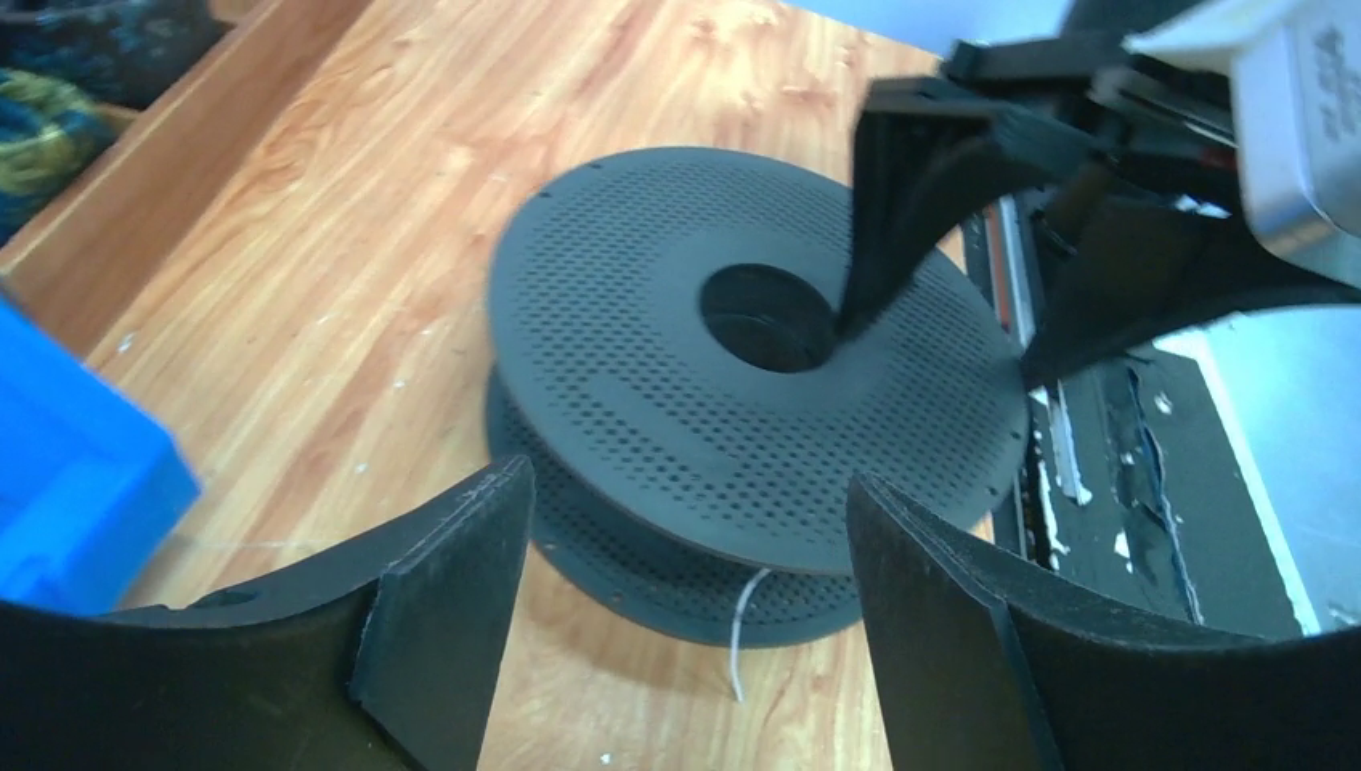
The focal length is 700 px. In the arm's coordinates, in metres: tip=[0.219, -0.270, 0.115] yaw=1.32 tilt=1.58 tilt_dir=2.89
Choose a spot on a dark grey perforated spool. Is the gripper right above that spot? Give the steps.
Dark grey perforated spool: pixel (721, 445)
Where the gripper would land: (630, 655)
Offset right in the picture ≈ 0.016 m
Offset up in the picture ≈ 0.041 m
Picture right, in the arm's axes = (cos(yaw), sin(yaw)) = (cos(1.32), sin(1.32)) = (0.248, 0.969)
Picture up, in the arm's axes = (-sin(yaw), cos(yaw)) = (-0.969, 0.248)
Move = offset right × picture right + offset up × picture up = 0.016 × (0.248, 0.969) + 0.041 × (-0.969, 0.248) = (-0.036, 0.026) m
Goal = tip + move = (0.219, -0.270) + (-0.036, 0.026) = (0.183, -0.244) m
Length of the move = √((-0.036)² + 0.026²) = 0.044 m
Lined up (within 0.02 m)? 0.044 ≥ 0.02, so no
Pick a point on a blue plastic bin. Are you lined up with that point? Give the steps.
Blue plastic bin: pixel (97, 477)
Where the gripper would land: (630, 655)
Offset right in the picture ≈ -0.141 m
Offset up in the picture ≈ 0.008 m
Picture right, in the arm's axes = (cos(yaw), sin(yaw)) = (cos(1.32), sin(1.32)) = (0.248, 0.969)
Picture up, in the arm's axes = (-sin(yaw), cos(yaw)) = (-0.969, 0.248)
Move = offset right × picture right + offset up × picture up = -0.141 × (0.248, 0.969) + 0.008 × (-0.969, 0.248) = (-0.043, -0.135) m
Goal = tip + move = (0.219, -0.270) + (-0.043, -0.135) = (0.176, -0.405) m
Length of the move = √((-0.043)² + (-0.135)²) = 0.142 m
Lined up (within 0.02 m)? 0.142 ≥ 0.02, so no
